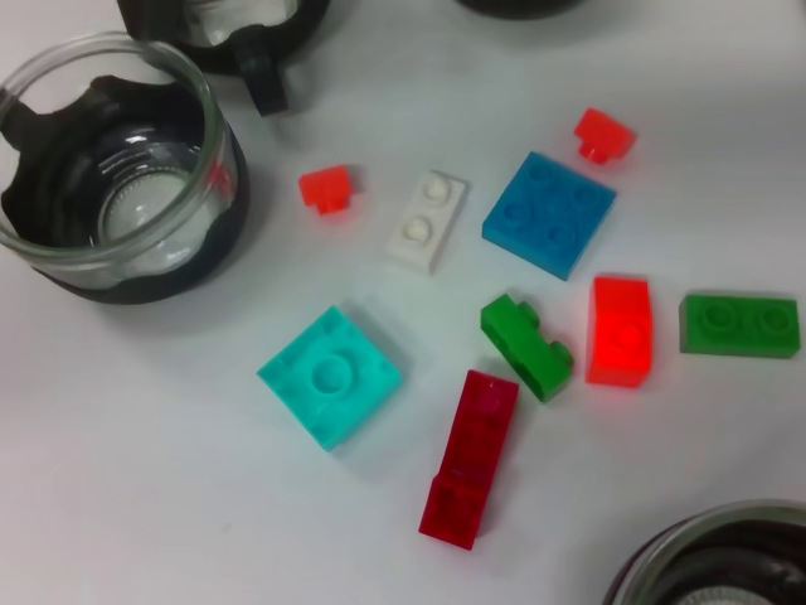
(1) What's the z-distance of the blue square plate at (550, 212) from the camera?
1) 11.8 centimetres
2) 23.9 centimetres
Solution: 2) 23.9 centimetres
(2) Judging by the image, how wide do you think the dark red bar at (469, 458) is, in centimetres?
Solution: 1.5 centimetres.
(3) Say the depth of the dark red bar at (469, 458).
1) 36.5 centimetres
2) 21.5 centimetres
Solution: 2) 21.5 centimetres
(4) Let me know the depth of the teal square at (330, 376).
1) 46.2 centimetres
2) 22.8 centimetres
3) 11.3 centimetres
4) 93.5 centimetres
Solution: 2) 22.8 centimetres
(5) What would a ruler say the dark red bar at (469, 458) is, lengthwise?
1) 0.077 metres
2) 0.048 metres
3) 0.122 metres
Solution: 2) 0.048 metres
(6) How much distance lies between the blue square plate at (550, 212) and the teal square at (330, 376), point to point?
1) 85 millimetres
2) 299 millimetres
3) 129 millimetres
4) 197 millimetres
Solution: 1) 85 millimetres
